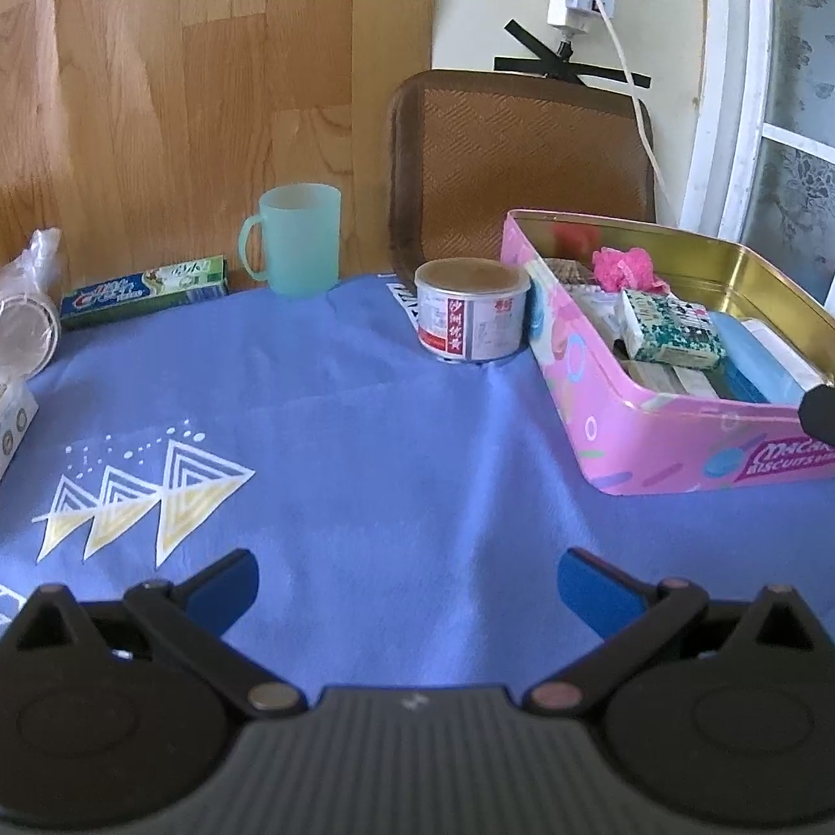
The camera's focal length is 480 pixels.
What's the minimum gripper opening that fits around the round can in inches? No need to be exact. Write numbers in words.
three inches
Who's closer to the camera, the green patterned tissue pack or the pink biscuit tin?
the pink biscuit tin
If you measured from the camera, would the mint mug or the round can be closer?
the round can
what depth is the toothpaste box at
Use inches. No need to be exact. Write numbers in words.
seventeen inches
